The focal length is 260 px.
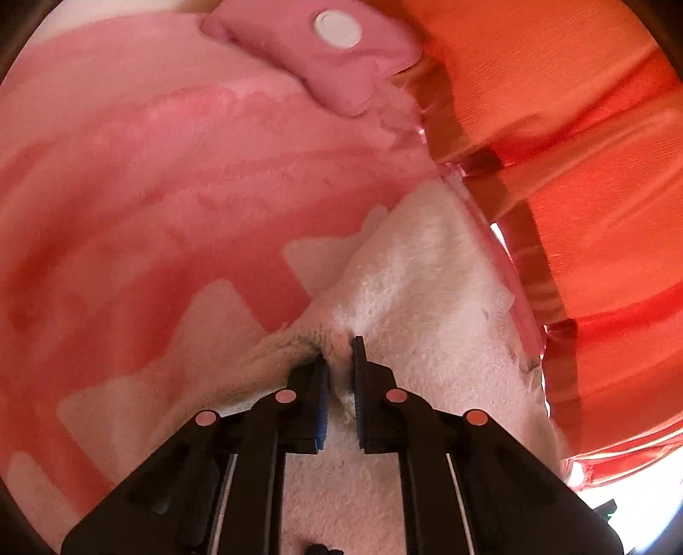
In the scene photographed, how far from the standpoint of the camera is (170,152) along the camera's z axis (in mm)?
113

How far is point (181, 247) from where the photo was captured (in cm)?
10.6

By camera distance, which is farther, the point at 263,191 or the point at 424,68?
the point at 424,68

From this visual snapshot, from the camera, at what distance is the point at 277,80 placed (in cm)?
18.7

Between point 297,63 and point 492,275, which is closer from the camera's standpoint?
point 297,63

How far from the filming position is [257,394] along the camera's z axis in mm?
92

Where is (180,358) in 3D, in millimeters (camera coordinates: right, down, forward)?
(-67, 33, 91)

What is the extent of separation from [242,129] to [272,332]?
13.6 cm

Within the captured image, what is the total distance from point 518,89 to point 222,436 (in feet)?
1.20

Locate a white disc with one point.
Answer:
(339, 29)

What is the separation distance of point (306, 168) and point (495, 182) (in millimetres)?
270

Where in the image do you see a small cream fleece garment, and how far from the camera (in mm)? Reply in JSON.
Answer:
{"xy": [427, 299], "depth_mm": 174}

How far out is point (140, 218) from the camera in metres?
0.09

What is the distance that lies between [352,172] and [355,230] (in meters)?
0.06

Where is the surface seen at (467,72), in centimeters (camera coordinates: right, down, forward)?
(14.5, -23.6, 20.5)

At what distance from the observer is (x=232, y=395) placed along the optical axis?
8.8 cm

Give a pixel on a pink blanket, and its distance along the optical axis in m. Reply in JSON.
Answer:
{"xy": [171, 192], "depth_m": 0.108}

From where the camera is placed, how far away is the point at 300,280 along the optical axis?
0.463 ft

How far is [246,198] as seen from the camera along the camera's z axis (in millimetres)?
137

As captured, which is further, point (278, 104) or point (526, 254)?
point (526, 254)
